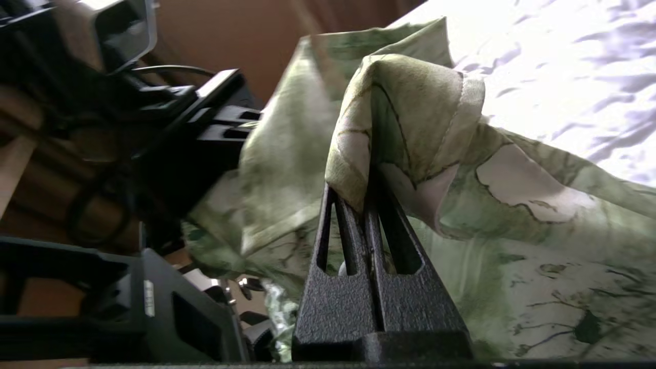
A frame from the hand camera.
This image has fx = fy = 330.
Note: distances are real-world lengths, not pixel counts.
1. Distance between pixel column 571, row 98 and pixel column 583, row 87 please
1.0 inches
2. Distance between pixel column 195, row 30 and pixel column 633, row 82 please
60.1 inches
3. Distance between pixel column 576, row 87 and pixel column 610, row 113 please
2.6 inches
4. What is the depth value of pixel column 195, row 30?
56.9 inches
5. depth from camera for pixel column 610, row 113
17.5 inches
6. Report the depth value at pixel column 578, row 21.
21.5 inches
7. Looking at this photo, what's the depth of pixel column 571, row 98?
19.0 inches
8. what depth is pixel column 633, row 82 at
17.8 inches
